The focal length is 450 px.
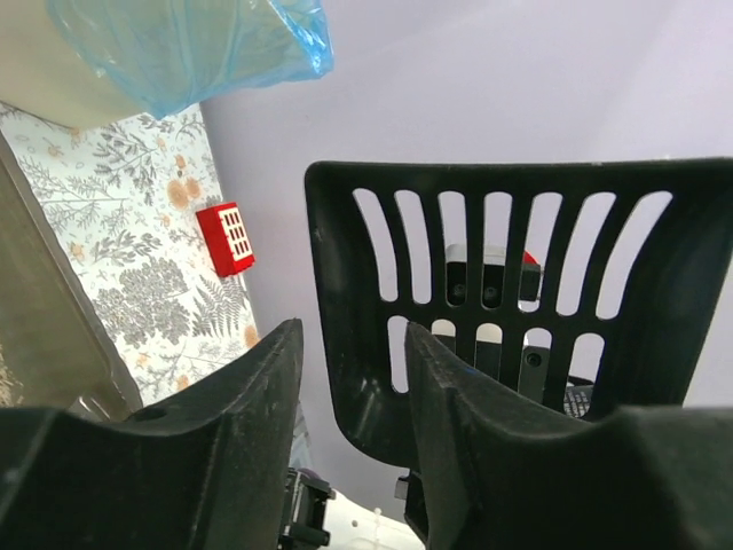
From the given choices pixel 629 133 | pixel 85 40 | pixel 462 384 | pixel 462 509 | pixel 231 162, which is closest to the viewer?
pixel 462 509

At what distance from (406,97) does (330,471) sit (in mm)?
629

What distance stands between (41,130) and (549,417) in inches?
20.02

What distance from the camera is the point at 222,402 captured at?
0.081 meters

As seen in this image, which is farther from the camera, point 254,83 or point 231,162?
point 231,162

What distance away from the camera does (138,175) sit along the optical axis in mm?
535

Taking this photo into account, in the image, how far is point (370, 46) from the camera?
671 millimetres

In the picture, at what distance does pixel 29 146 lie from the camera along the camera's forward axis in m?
0.405

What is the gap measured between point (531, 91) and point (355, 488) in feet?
2.265

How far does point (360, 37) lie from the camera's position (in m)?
0.673

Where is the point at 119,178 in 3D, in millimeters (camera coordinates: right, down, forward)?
(-270, -114, 505)

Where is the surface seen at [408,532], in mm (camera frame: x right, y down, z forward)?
(55, 272, 480)

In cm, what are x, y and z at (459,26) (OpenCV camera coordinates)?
(14.7, -36.1, 63.8)

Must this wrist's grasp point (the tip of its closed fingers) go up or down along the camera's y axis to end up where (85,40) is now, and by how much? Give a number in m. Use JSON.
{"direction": "up", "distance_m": 0.185}

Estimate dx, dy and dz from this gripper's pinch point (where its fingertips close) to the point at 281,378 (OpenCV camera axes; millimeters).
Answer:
(-17, 5, -44)

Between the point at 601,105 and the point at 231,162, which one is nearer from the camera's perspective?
the point at 601,105

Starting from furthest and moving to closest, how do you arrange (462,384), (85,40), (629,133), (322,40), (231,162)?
(231,162)
(629,133)
(322,40)
(85,40)
(462,384)

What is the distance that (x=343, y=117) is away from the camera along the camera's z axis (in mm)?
694

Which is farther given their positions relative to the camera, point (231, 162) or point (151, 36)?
point (231, 162)

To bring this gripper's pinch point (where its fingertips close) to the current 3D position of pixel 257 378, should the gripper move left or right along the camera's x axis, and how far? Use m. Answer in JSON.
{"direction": "left", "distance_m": 0.020}

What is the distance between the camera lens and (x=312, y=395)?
2.525ft

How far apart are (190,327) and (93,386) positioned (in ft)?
0.736

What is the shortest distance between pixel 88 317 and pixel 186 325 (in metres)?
0.233

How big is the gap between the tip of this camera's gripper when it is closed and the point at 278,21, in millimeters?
283

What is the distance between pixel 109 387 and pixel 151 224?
0.258 meters

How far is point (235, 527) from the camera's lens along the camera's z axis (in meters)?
0.074

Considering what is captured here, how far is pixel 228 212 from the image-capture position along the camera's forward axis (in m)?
0.647
